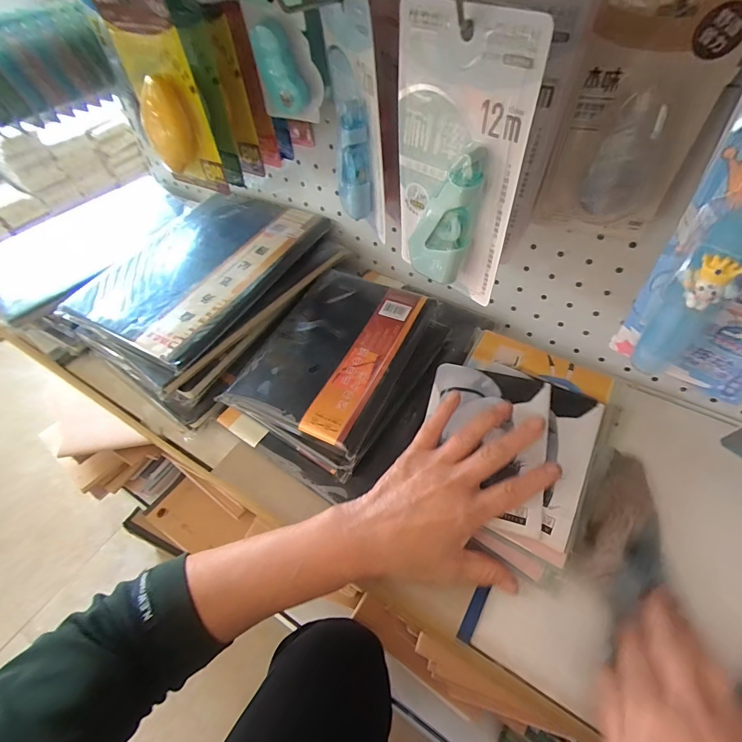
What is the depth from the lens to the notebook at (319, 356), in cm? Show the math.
Opposite edges: (373, 283), (287, 432)
Physical size across the view ~ 16.5 cm
Size in the image = sqrt((373 - 287)**2 + (432 - 283)**2) = 172 px
Focal length ~ 400 px
Distance = focal length * physical size / size in the image = 400 * 16.5 / 172 = 38.4 cm
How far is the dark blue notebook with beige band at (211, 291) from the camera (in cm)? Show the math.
Opposite edges: (58, 310), (329, 222)
Physical size across the view ~ 30.9 cm
Size in the image = sqrt((329 - 58)**2 + (310 - 222)**2) = 285 px
Distance = focal length * physical size / size in the image = 400 * 30.9 / 285 = 43.4 cm
